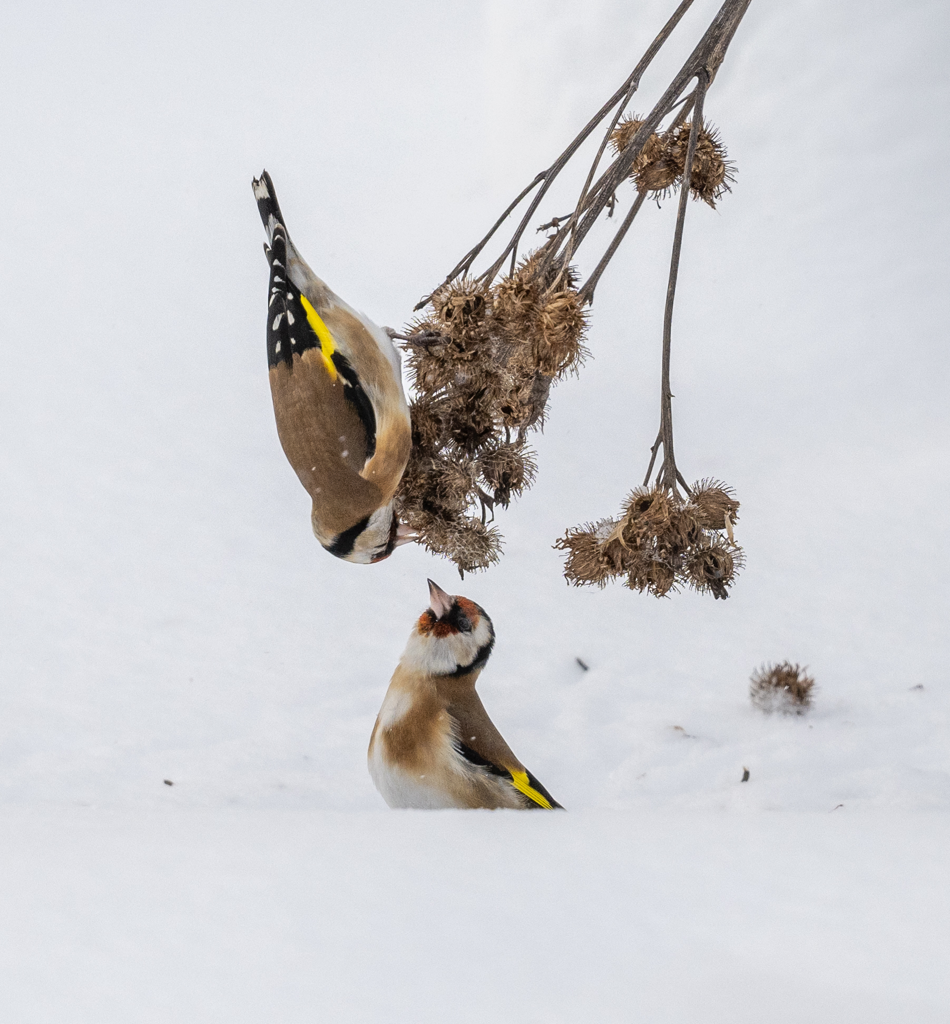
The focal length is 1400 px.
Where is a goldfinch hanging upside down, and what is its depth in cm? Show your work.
Location: (333, 402)
Edges: (265, 171), (376, 561)
Size in the image = √((376 - 265)² + (561 - 171)²) = 405 px
Actual size ≈ 14.1 cm
Distance = focal length · actual size / size in the image = 1400 · 14.1 / 405 = 48.7 cm
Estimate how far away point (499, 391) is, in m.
0.405
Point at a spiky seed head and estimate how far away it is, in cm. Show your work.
Location: (704, 163)
Edges: (686, 123), (720, 197)
Size in the image = √((720 - 686)² + (197 - 123)²) = 81 px
Actual size ≈ 2.5 cm
Distance = focal length · actual size / size in the image = 1400 · 2.5 / 81 = 43.2 cm
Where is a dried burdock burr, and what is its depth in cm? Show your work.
Location: (558, 334)
Edges: (552, 376), (565, 290)
Size in the image = √((565 - 552)² + (376 - 290)²) = 87 px
Actual size ≈ 2.3 cm
Distance = focal length · actual size / size in the image = 1400 · 2.3 / 87 = 37.0 cm
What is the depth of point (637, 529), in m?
0.392
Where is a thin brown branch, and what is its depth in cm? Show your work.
Location: (666, 390)
Edges: (663, 482), (703, 68)
Size in the image = √((703 - 663)² + (482 - 68)²) = 416 px
Actual size ≈ 11.7 cm
Distance = focal length · actual size / size in the image = 1400 · 11.7 / 416 = 39.4 cm
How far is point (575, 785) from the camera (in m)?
0.592
